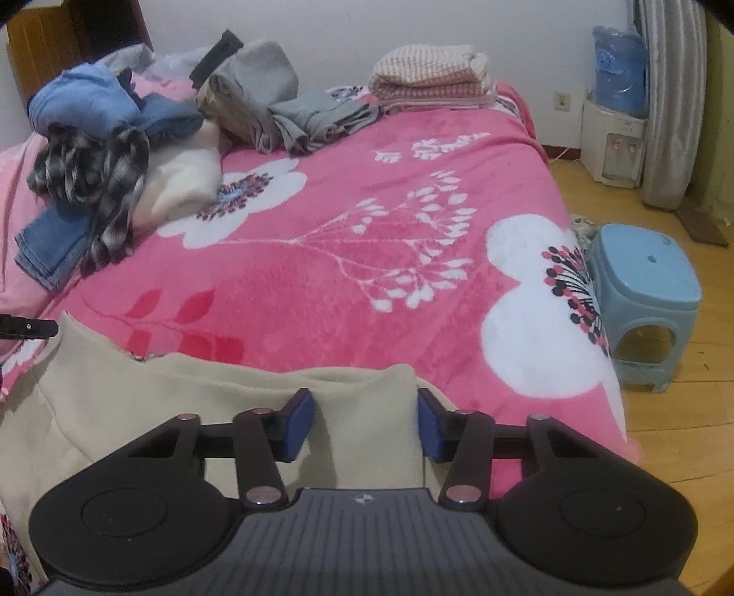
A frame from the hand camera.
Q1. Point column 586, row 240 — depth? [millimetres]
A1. 859 mm

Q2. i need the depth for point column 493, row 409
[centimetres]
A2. 18.4 cm

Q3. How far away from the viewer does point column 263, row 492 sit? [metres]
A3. 0.059 m

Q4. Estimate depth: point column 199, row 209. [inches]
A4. 19.1 in

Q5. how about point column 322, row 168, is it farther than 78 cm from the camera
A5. No

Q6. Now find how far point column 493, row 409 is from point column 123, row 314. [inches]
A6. 15.9 in

